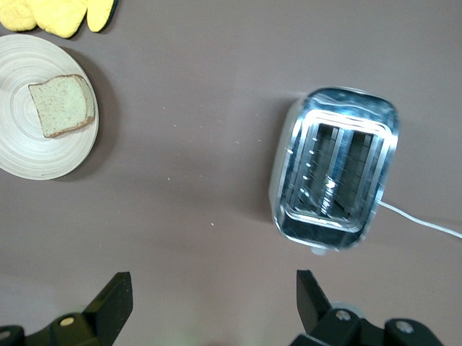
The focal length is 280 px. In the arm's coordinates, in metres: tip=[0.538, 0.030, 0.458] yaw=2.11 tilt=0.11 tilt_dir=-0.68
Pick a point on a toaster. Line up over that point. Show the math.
Toaster: at (336, 176)
Spot straight below the gripper: (246, 169)
Gap right in the image ~ 0.140 m
Gap up in the image ~ 0.014 m, after correcting for the viewing angle (in raw pixels, the point is below the landing spot)
Image right, in the arm's axes = (cos(yaw), sin(yaw)) = (cos(2.11), sin(2.11)) = (-0.513, 0.858)
Image up, in the arm's axes = (-sin(yaw), cos(yaw)) = (-0.858, -0.513)
Move = gap right * image right + gap up * image up = 0.140 * (-0.513, 0.858) + 0.014 * (-0.858, -0.513) = (-0.084, 0.113) m
Goal = tip + move = (0.538, 0.030) + (-0.084, 0.113) = (0.454, 0.143) m
Distance to move = sqrt((-0.084)**2 + 0.113**2) = 0.141 m
Lined up before the move (within 0.02 m)? 0.141 >= 0.02, so no
